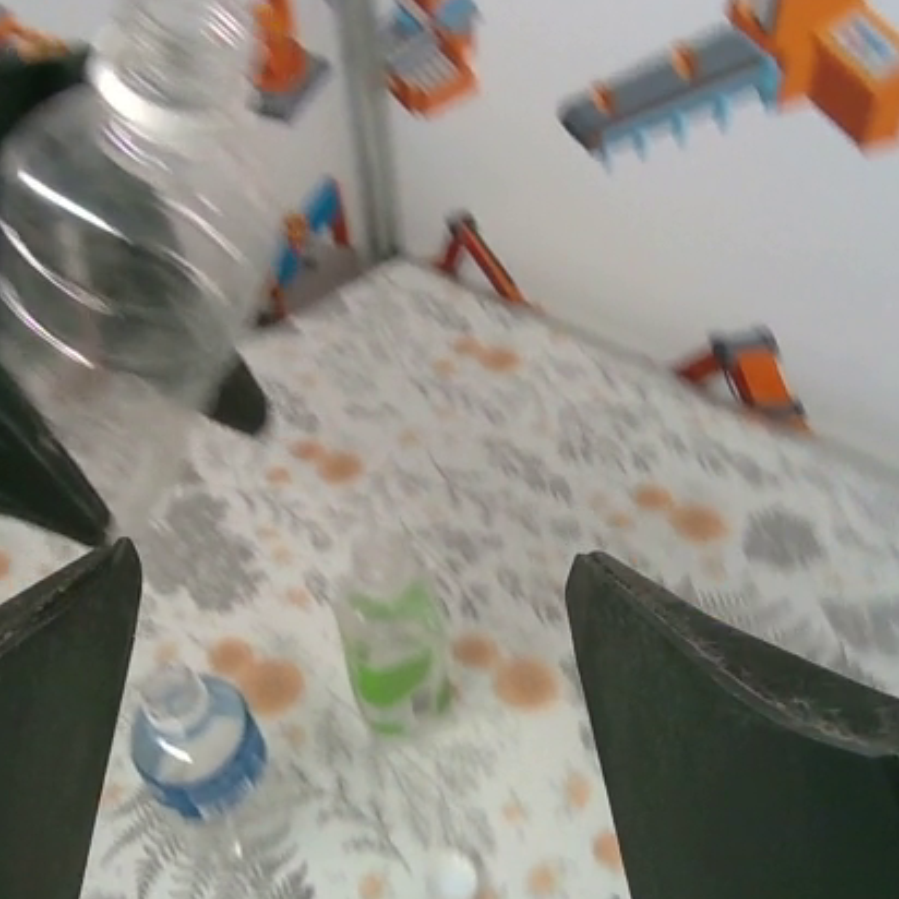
In reality, the shorter blue-label bottle near 195,745 is 6 centimeters wide.
Along the camera's viewing axis, the shorter blue-label bottle near 195,745 is 42 centimeters out.
The vector from the shorter blue-label bottle near 195,745 to the small green-tinted bottle near 391,633 has a length of 12 centimeters.
